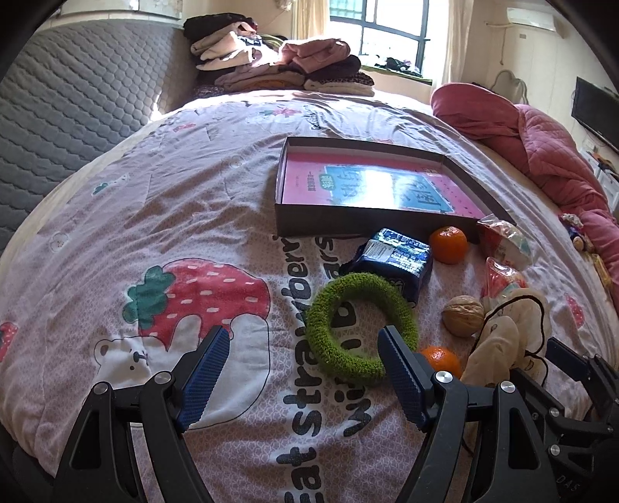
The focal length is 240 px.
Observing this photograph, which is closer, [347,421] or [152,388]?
[152,388]

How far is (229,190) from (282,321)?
0.194m

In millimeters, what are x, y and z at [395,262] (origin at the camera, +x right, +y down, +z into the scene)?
(65, -2, 166)

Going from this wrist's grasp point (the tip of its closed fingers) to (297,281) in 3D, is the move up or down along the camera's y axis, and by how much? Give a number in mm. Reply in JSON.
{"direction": "up", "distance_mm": 22}

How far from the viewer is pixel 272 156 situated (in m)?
0.358

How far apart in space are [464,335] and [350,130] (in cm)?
50.1

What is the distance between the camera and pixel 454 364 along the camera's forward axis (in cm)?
11.7

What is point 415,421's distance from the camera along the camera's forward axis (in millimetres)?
63

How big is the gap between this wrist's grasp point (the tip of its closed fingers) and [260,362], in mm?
39

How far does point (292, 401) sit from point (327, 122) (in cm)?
57.3

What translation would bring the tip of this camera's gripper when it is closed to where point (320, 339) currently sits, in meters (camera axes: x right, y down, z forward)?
(0.009, 0.009, 0.006)

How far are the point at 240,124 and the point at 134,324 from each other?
0.501m

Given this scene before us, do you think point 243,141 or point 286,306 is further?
point 243,141

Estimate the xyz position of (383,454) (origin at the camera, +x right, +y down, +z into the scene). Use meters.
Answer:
(0.045, 0.108, 0.100)

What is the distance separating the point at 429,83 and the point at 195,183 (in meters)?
3.227

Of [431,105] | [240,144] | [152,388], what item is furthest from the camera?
[431,105]

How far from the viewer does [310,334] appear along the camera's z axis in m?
0.141

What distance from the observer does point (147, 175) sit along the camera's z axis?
0.310 meters

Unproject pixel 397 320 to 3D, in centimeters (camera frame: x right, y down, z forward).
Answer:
(6.1, 3.7, 14.8)

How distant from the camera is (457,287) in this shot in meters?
0.181

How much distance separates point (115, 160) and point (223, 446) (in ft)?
1.909

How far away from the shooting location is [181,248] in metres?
0.208

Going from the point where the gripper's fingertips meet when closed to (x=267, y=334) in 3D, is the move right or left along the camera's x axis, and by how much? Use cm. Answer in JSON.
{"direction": "left", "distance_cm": 2.5}

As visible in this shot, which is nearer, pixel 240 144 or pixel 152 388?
pixel 152 388

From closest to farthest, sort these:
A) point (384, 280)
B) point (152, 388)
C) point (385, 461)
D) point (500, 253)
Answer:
point (152, 388)
point (385, 461)
point (384, 280)
point (500, 253)

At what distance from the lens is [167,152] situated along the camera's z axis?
37.6 centimetres

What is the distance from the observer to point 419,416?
60 mm
